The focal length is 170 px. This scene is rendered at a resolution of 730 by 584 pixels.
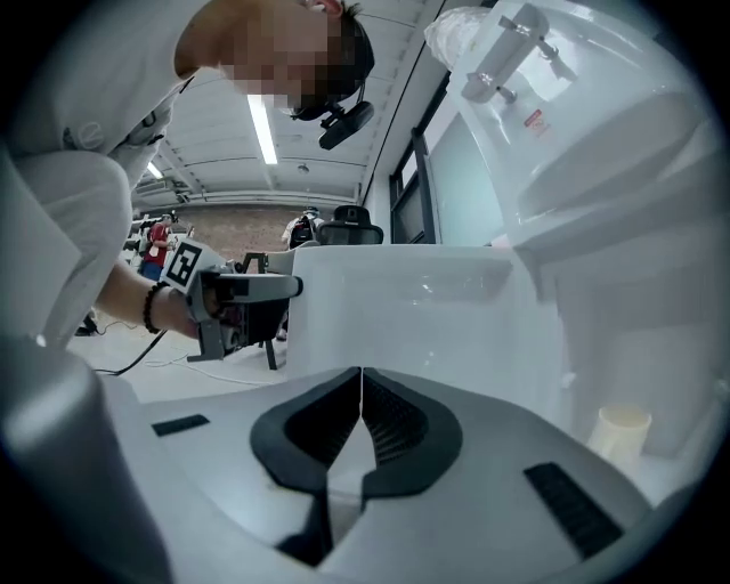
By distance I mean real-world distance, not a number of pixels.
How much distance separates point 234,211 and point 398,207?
3.19 metres

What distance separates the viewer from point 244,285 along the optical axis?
16.1cm

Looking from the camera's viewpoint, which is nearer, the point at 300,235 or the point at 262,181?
the point at 300,235

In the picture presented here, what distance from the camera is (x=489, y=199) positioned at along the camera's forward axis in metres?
0.89

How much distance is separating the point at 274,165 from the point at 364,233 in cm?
257.0

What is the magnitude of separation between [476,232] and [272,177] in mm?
3340

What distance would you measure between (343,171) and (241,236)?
2.25 m

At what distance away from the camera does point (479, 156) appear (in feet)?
2.96

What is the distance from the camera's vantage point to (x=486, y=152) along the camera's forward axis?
0.632 feet

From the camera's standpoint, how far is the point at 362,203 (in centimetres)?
321.6

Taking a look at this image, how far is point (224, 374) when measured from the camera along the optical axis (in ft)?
1.89

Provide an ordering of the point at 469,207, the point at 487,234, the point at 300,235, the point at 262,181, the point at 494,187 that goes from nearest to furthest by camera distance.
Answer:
1. the point at 494,187
2. the point at 487,234
3. the point at 469,207
4. the point at 300,235
5. the point at 262,181

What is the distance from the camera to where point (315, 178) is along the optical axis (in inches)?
108.91

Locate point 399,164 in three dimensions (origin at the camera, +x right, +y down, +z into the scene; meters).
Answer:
(0.445, -1.835, 2.218)

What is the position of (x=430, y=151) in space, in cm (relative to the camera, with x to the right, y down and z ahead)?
(65.2, -147.3, 150.3)

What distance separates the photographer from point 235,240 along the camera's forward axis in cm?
271.7

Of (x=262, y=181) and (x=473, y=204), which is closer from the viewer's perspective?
(x=473, y=204)
